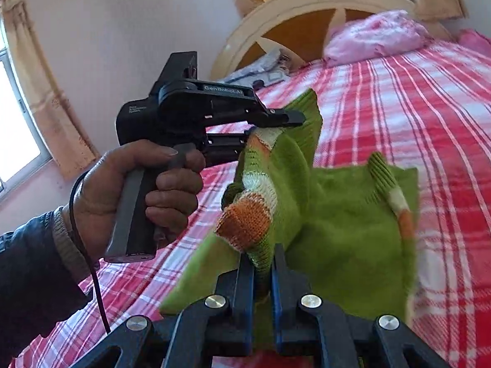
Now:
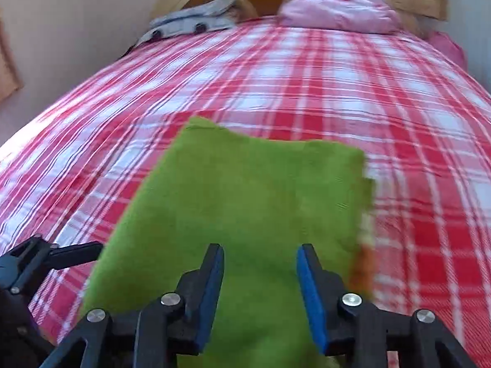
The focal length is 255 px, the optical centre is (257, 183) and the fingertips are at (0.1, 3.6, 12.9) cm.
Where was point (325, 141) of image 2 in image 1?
[378, 153]
